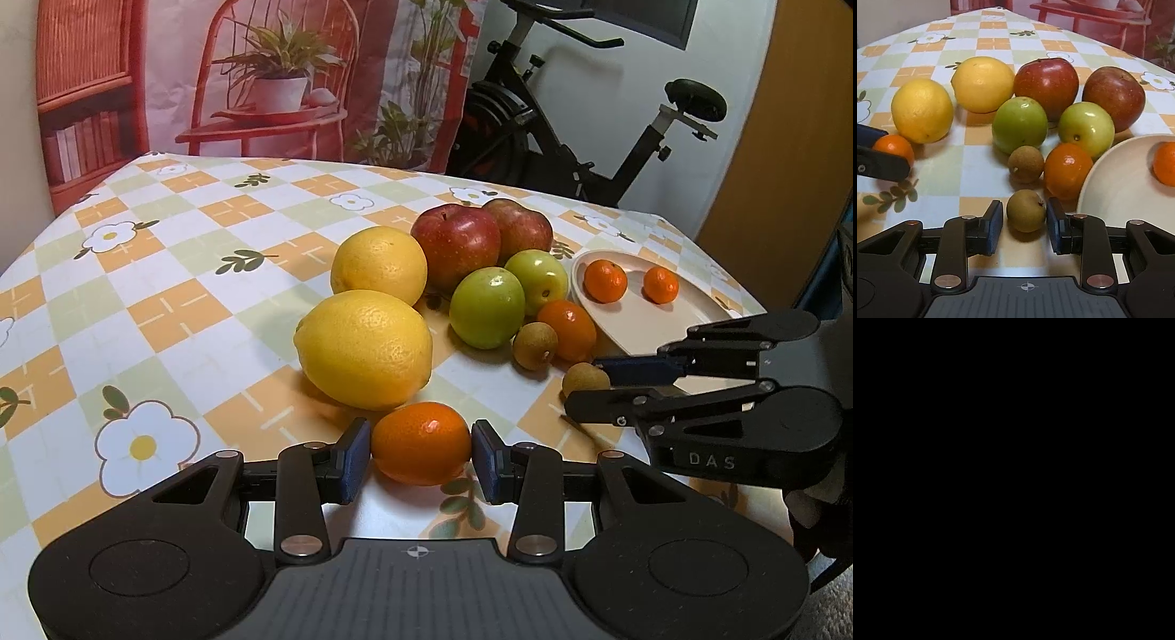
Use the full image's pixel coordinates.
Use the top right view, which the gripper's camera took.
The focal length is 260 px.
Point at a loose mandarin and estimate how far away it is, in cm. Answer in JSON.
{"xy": [1068, 171], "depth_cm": 17.3}
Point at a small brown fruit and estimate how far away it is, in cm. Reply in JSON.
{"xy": [1026, 211], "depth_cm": 14.1}
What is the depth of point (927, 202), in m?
0.18
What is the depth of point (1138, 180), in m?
0.20
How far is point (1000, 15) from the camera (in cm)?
55.8
